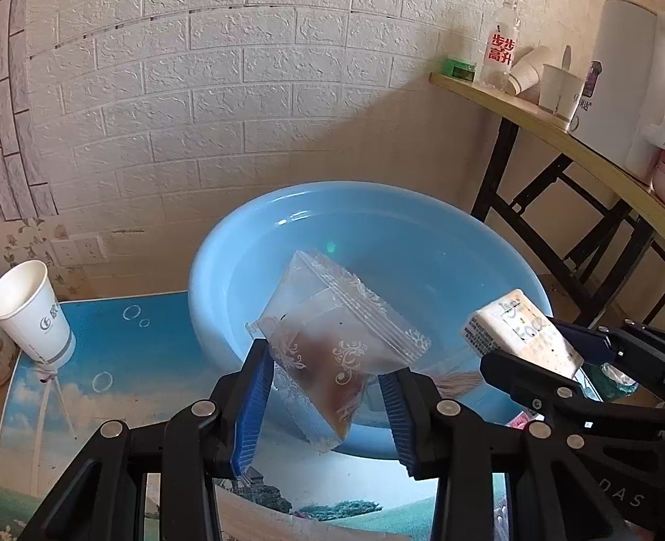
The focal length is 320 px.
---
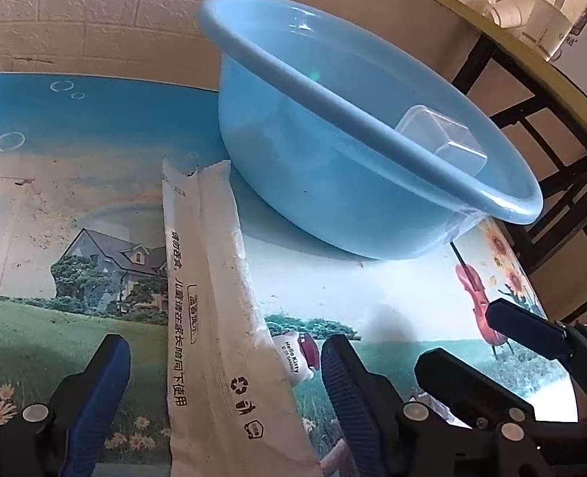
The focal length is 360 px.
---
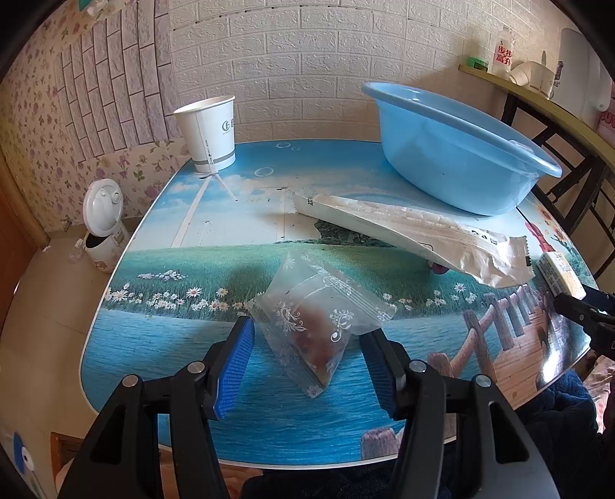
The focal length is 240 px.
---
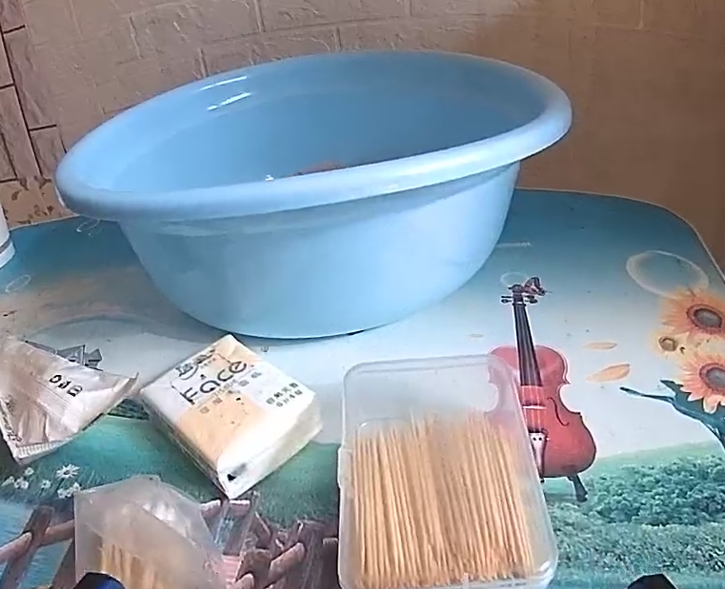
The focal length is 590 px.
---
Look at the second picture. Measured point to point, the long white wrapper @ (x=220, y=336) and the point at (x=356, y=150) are 89 millimeters apart.
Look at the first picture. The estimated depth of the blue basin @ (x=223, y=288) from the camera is 200 millimeters.
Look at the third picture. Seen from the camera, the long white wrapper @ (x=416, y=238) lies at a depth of 138 millimeters.
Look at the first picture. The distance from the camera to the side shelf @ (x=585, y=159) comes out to 267 millimeters.
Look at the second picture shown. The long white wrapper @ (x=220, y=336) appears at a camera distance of 126 millimeters.
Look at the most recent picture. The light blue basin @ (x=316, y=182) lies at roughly 182 millimeters from the camera.
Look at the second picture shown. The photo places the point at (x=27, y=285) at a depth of 122 millimeters.
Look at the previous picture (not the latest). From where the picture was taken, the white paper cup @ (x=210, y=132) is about 211 millimeters away.
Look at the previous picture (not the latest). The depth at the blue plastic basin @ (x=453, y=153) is 152 millimeters.
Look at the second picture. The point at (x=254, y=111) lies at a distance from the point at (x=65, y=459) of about 161 millimeters.
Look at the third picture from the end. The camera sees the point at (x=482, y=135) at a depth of 270 millimeters.
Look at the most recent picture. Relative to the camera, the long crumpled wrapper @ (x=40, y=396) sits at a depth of 201 millimeters.
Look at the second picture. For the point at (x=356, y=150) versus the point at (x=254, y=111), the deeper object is the point at (x=254, y=111).
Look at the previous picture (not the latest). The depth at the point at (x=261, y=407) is 98 millimeters.
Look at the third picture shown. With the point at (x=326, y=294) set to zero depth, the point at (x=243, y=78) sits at 388 millimeters.
